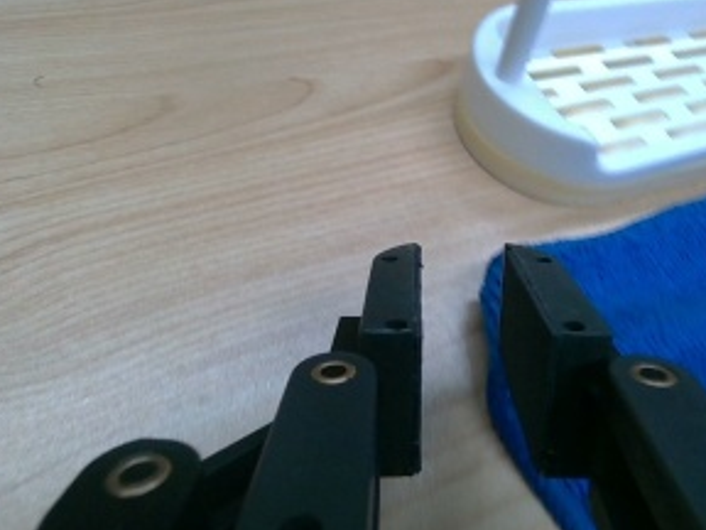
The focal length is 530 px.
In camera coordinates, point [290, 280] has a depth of 133 mm.
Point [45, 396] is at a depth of 115 mm.
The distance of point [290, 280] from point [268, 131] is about 52 mm.
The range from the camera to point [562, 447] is 75 mm.
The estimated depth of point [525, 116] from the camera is 137 mm.
